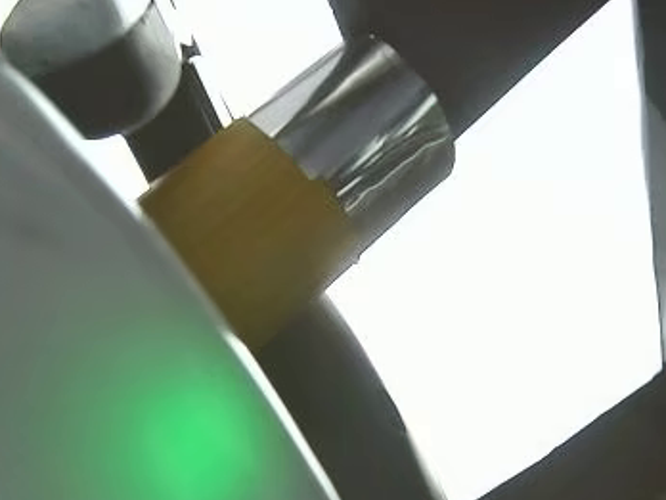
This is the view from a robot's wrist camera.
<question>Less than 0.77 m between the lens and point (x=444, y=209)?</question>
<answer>yes</answer>
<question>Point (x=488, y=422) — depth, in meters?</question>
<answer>about 0.597 m</answer>
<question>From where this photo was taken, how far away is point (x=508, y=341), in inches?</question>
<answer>about 21.8 in</answer>
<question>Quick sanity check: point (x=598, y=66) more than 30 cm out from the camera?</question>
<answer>yes</answer>
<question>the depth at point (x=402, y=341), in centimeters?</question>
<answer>about 49.8 cm</answer>
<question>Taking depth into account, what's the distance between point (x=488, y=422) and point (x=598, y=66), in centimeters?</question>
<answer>about 32.7 cm</answer>
